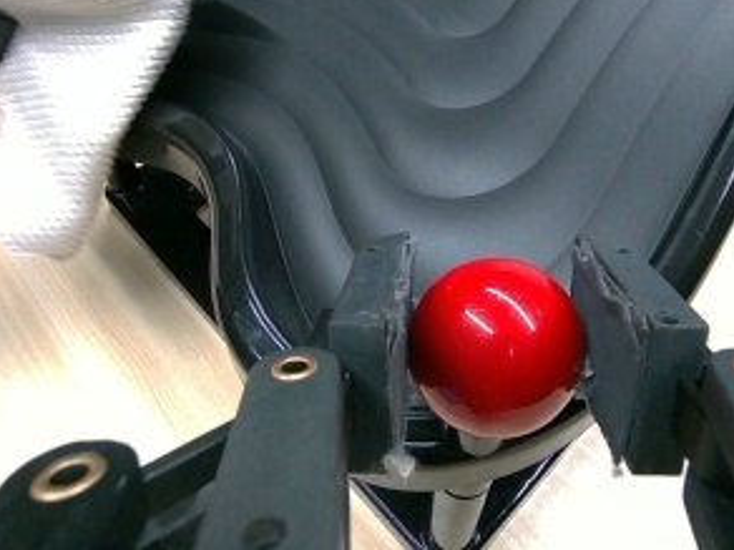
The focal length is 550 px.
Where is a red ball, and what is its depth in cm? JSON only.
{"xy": [496, 342], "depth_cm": 8.6}
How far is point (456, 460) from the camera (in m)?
0.106
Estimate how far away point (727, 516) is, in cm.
6.5
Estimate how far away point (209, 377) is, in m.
0.239
